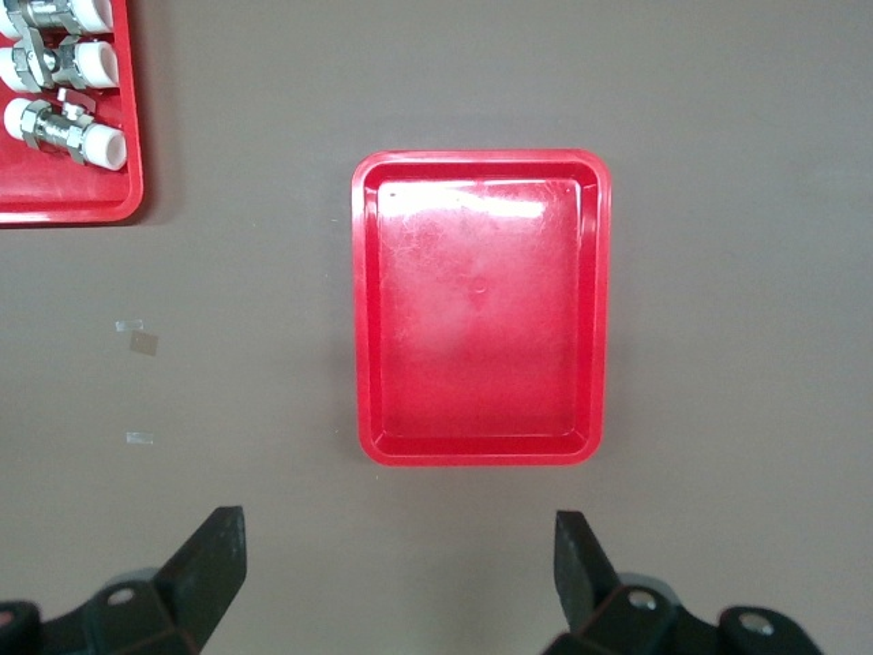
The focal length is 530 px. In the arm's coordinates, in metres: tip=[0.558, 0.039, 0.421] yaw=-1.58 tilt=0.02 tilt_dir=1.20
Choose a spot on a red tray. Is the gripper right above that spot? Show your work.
Red tray: pixel (480, 246)
Where the gripper would land: (434, 342)
Gap right in the picture ~ 0.051 m
Gap up in the picture ~ 0.104 m
Picture right, in the arm's axes = (cos(yaw), sin(yaw)) = (cos(-1.58), sin(-1.58)) = (-0.009, -1.000)
Picture up, in the arm's axes = (-sin(yaw), cos(yaw)) = (1.000, -0.009)
Move = gap right * picture right + gap up * picture up = 0.051 * (-0.009, -1.000) + 0.104 * (1.000, -0.009) = (0.104, -0.052) m
New position = tip + move = (0.558, 0.039) + (0.104, -0.052) = (0.662, -0.013) m
Distance to move = sqrt(0.104**2 + (-0.052)**2) = 0.116 m
Lined up (within 0.02 m)? 0.116 >= 0.02, so no
